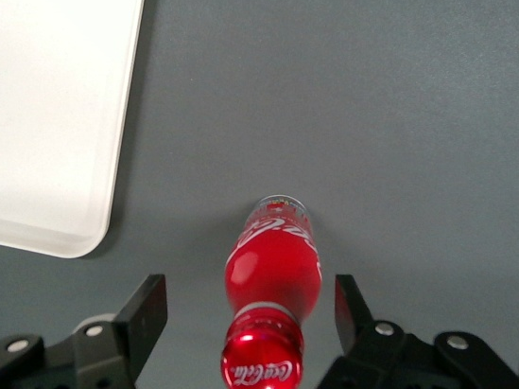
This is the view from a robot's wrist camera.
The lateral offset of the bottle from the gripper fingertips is 1.1 cm to the right.
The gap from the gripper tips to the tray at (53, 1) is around 28.3 cm.
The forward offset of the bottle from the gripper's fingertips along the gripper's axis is 1.4 cm.
